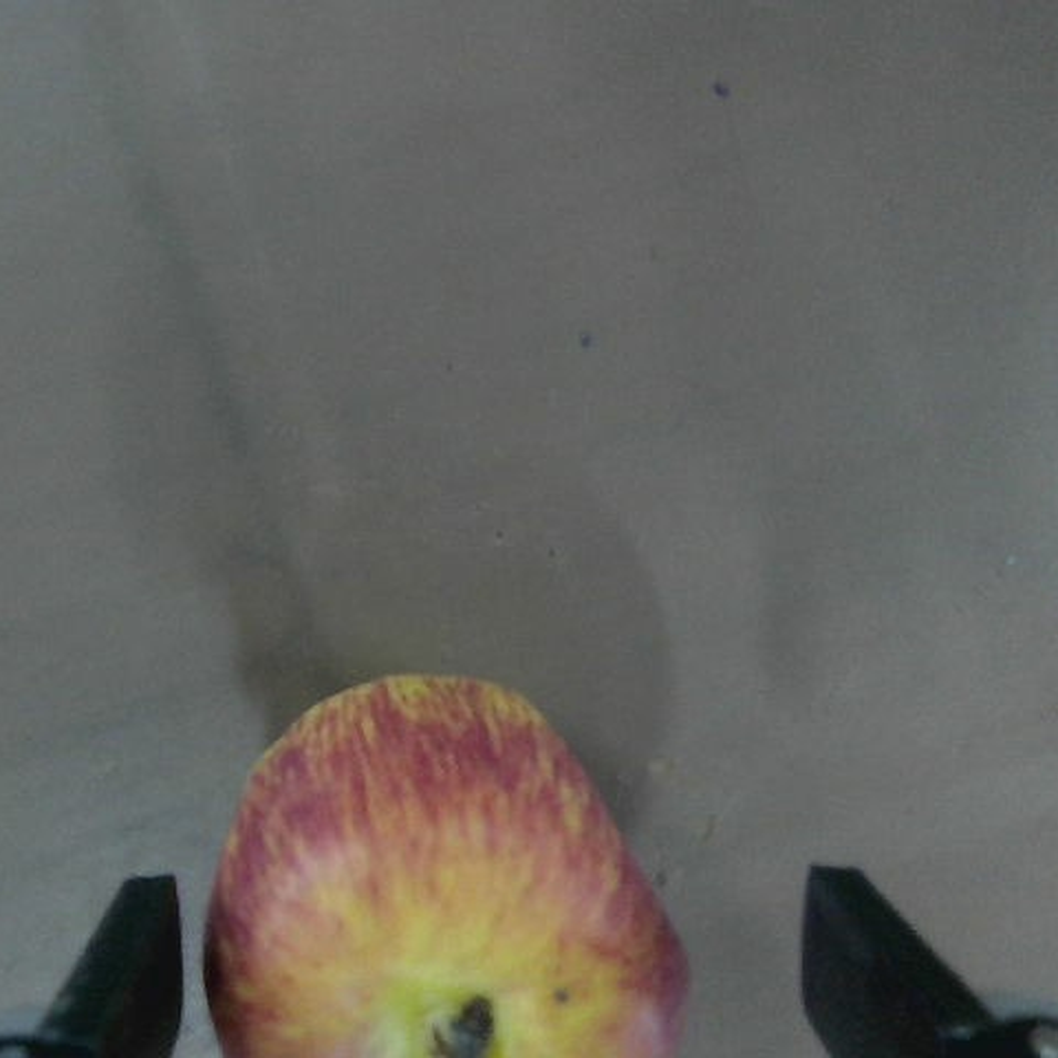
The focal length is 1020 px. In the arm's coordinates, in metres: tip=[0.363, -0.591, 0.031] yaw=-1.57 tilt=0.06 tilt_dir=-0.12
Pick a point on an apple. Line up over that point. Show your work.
Apple: at (433, 893)
Spot straight below the gripper: (487, 905)
Error right in the picture ≈ -0.009 m
Error up in the picture ≈ 0.019 m
Picture right, in the arm's axes = (cos(yaw), sin(yaw)) = (cos(-1.57), sin(-1.57)) = (0.001, -1.000)
Picture up, in the arm's axes = (-sin(yaw), cos(yaw)) = (1.000, 0.001)
Move = error right × picture right + error up × picture up = -0.009 × (0.001, -1.000) + 0.019 × (1.000, 0.001) = (0.019, 0.009) m
New position = tip + move = (0.363, -0.591) + (0.019, 0.009) = (0.382, -0.582) m
Distance to move = √(0.019² + 0.009²) = 0.021 m
Lined up before the move (within 0.02 m)? 0.021 ≥ 0.02, so no
